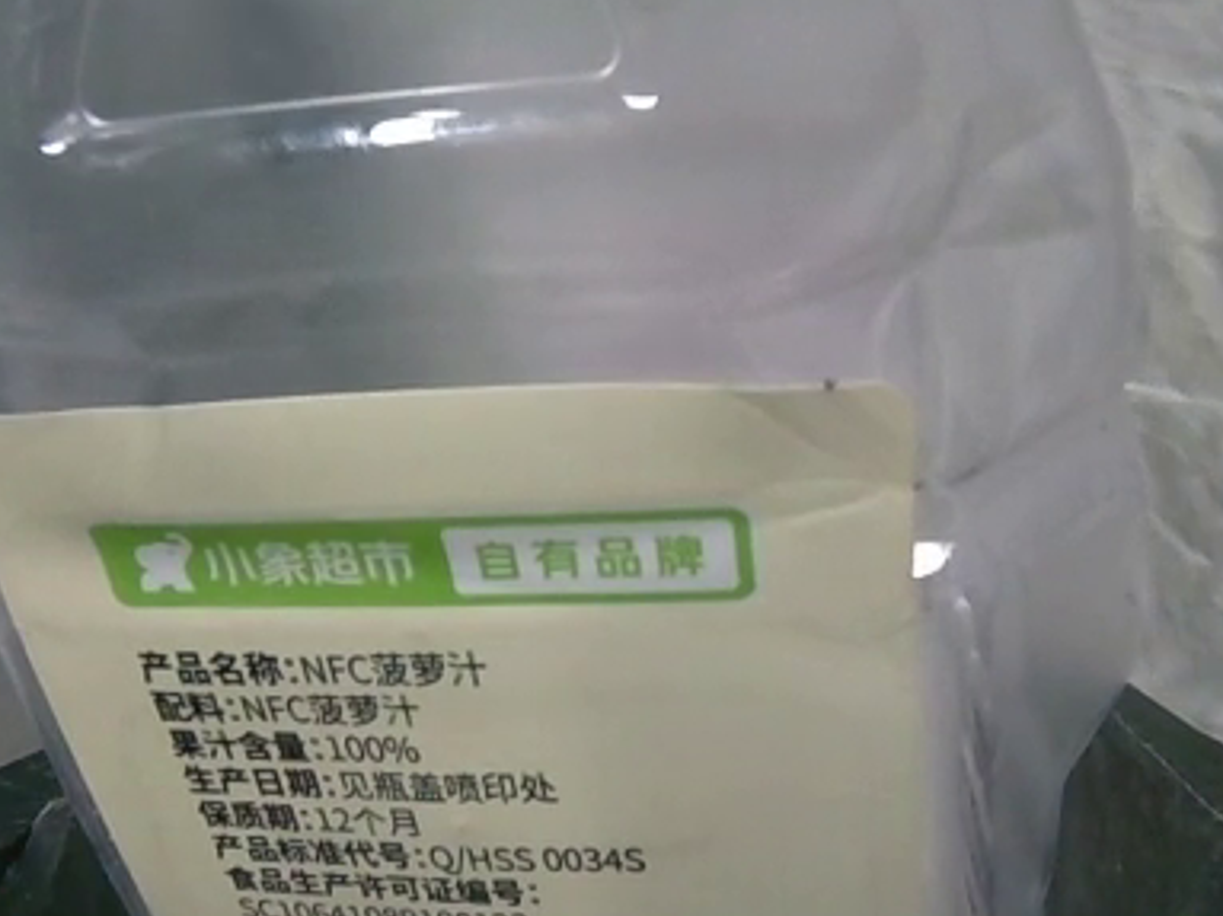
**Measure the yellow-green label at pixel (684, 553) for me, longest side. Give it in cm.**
I'd guess 3.3 cm.

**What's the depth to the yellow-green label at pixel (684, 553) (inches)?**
I'd say 2.4 in.

